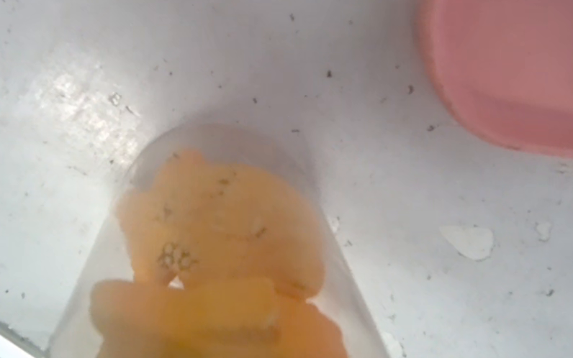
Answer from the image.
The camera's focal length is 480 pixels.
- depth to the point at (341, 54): 5.5 inches
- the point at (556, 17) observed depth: 5.5 inches
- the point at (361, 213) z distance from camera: 6.3 inches
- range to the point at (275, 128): 5.7 inches
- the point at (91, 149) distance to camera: 5.5 inches
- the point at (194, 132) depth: 5.5 inches
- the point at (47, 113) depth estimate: 5.3 inches
